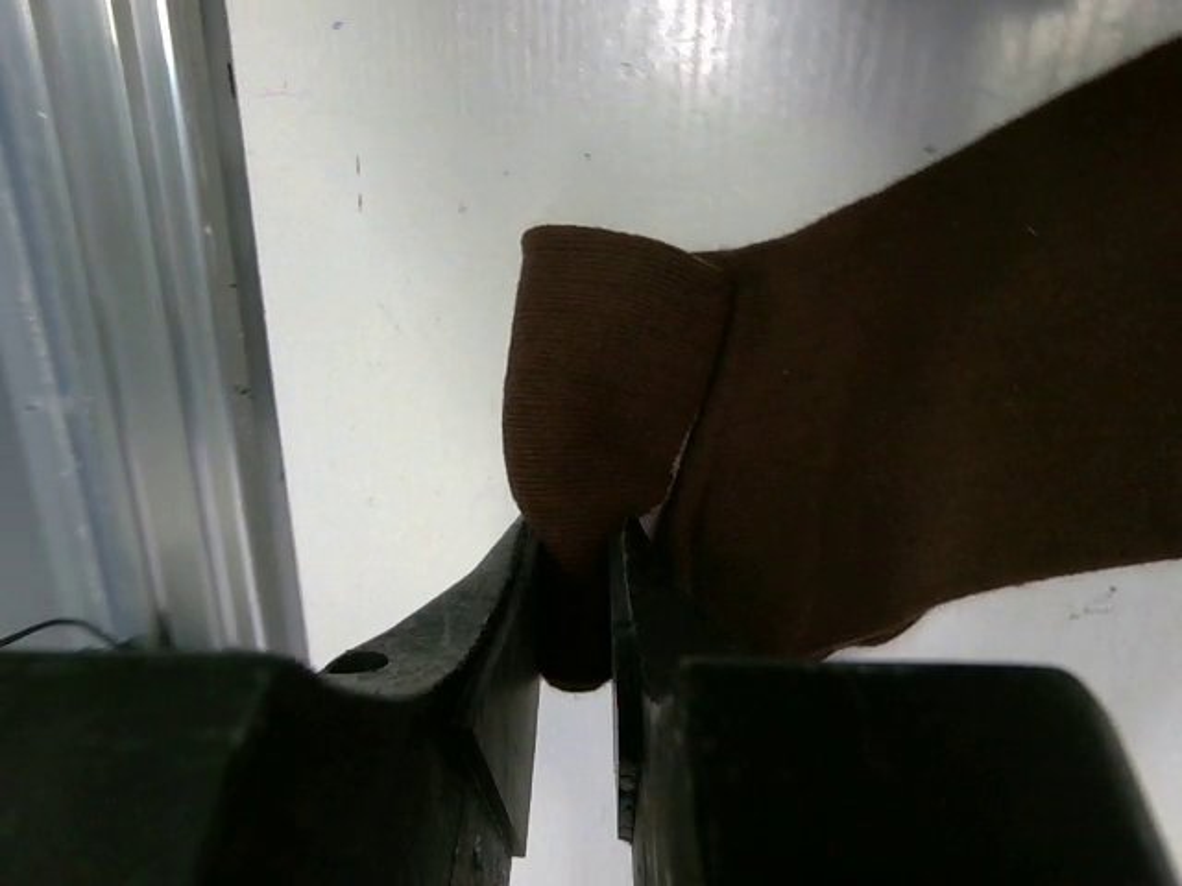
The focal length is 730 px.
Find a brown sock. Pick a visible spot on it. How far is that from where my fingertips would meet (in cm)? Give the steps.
Where the fingertips would meet: at (580, 529), depth ~ 14.9 cm
Brown sock: at (926, 383), depth ~ 13.2 cm
Ahead = object depth - fingertip depth = 13.2 - 14.9 = -1.7 cm
Right of the fingertips ~ 6.4 cm
Down from the fingertips ~ -2.9 cm
Straight-line distance = sqrt(ahead**2 + right**2 + down**2) = sqrt((-1.7)**2 + 6.4**2 + (-2.9)**2) = 7.2 cm
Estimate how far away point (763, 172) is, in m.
0.135
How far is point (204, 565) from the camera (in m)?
0.224
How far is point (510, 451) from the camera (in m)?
0.132
